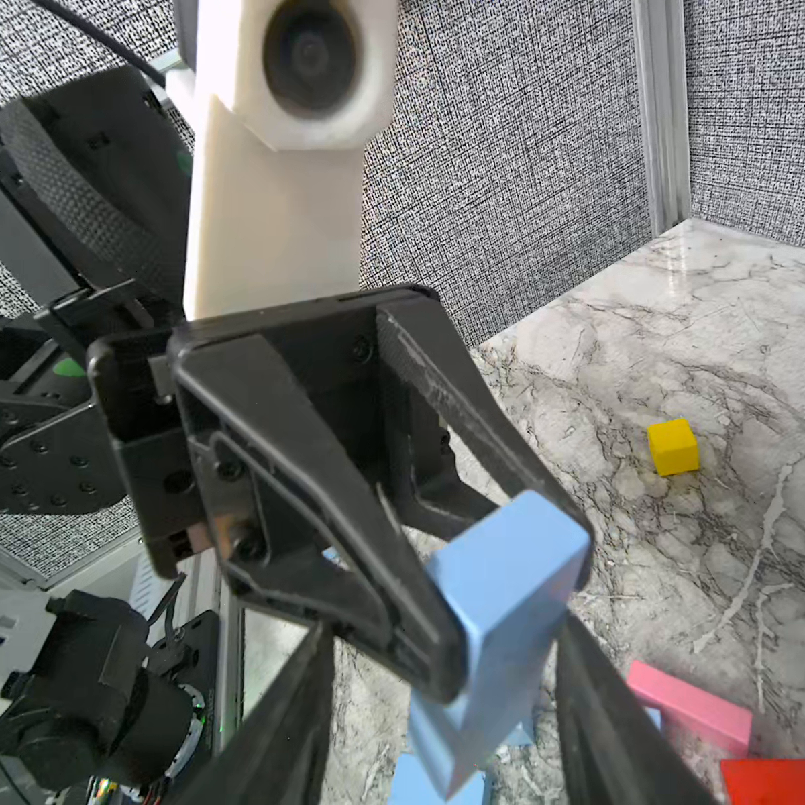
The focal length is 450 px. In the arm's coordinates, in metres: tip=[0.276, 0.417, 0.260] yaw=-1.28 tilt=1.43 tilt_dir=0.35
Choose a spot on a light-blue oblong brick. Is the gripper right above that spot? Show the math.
Light-blue oblong brick: at (514, 585)
Where the gripper would land: (448, 647)
Error right in the picture ≈ 0.019 m
Error up in the picture ≈ 0.000 m
Picture right, in the arm's axes = (cos(yaw), sin(yaw)) = (cos(-1.28), sin(-1.28)) = (0.287, -0.958)
Picture up, in the arm's axes = (-sin(yaw), cos(yaw)) = (0.958, 0.287)
Move = error right * picture right + error up * picture up = 0.019 * (0.287, -0.958) + 0.000 * (0.958, 0.287) = (0.005, -0.018) m
Target = tip + move = (0.276, 0.417) + (0.005, -0.018) = (0.281, 0.399) m
Length of the move = sqrt(0.005^2 + (-0.018)^2) = 0.019 m
Lined up (within 0.02 m)? 0.019 < 0.02, so yes
